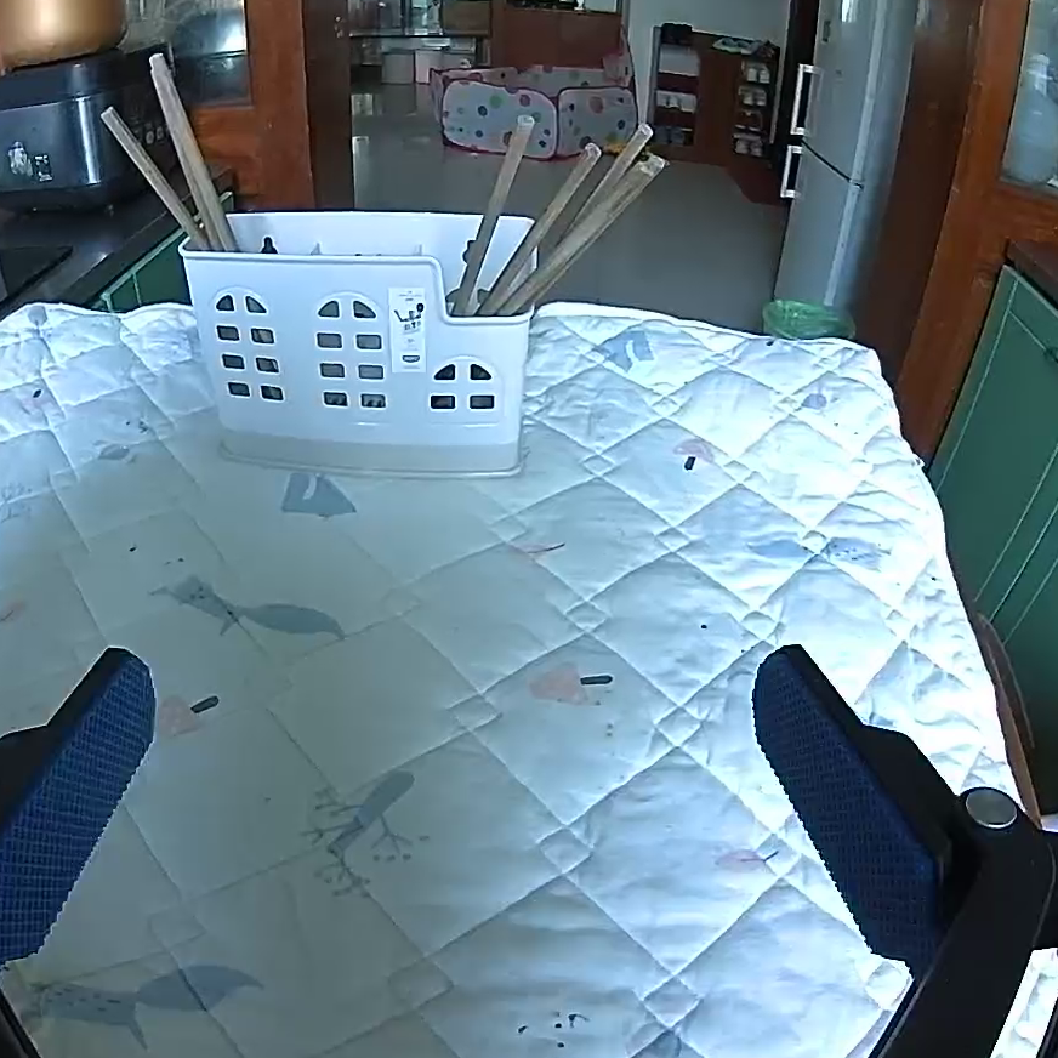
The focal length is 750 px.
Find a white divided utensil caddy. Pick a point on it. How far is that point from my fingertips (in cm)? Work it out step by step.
Where the fingertips would meet: at (453, 652), depth ≈ 12.9 cm
White divided utensil caddy: at (339, 357), depth ≈ 41.0 cm
Ahead = object depth - fingertip depth = 41.0 - 12.9 = 28.1 cm
Right of the fingertips ≈ -6.1 cm
Down from the fingertips ≈ -8.6 cm
Distance = √(ahead² + right² + down²) = √(28.1² + (-6.1)² + (-8.6)²) = 30.0 cm
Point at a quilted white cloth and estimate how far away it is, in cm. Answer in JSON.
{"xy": [473, 876], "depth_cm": 25.4}
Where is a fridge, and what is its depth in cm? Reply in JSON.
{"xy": [845, 126], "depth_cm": 170.5}
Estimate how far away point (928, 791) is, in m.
0.065
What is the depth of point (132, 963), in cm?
21.4
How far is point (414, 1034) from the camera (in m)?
0.201
